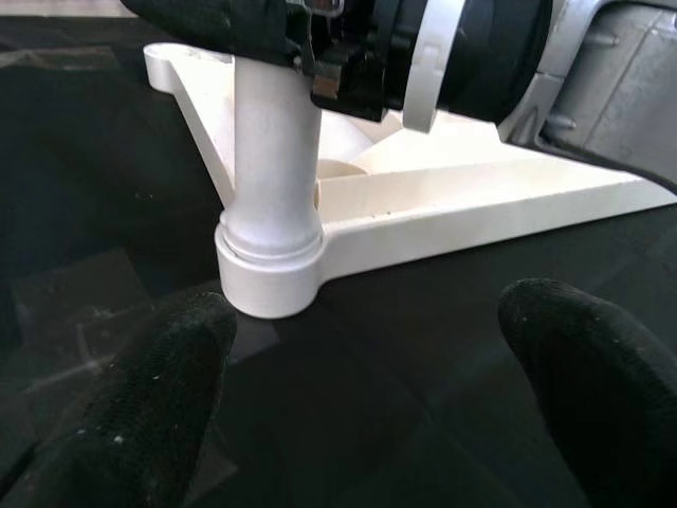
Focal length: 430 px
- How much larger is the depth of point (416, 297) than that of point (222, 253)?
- 4.4 cm.
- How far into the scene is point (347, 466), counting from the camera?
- 17.1 cm.
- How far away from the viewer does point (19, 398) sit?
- 17.0 cm.
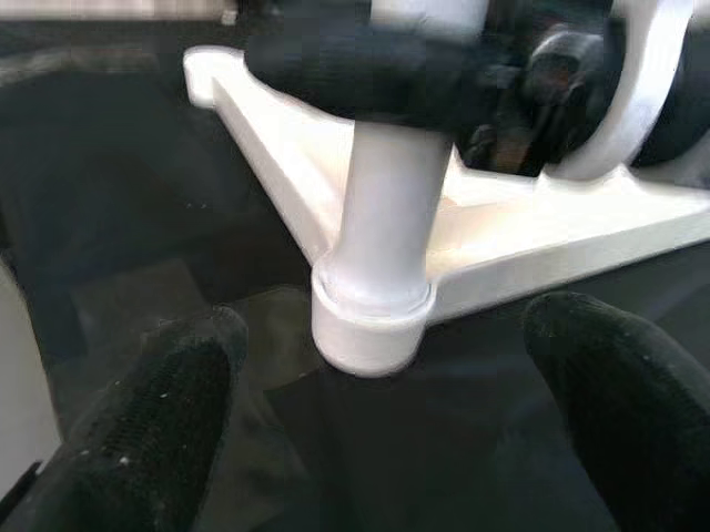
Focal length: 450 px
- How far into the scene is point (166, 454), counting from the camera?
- 6.4 cm.
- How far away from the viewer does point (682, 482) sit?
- 6.2 cm.
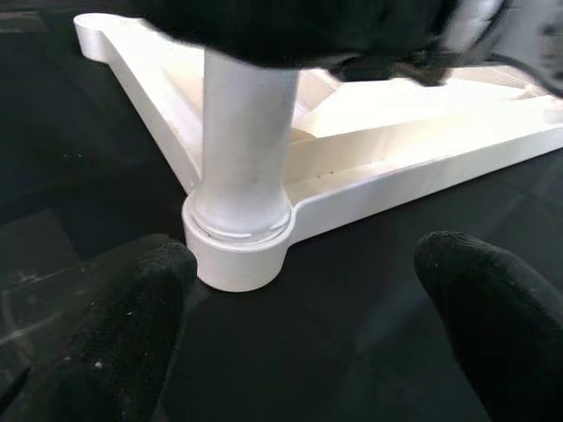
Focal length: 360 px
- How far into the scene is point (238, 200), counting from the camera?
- 16.5 cm.
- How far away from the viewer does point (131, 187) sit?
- 23.2 cm.
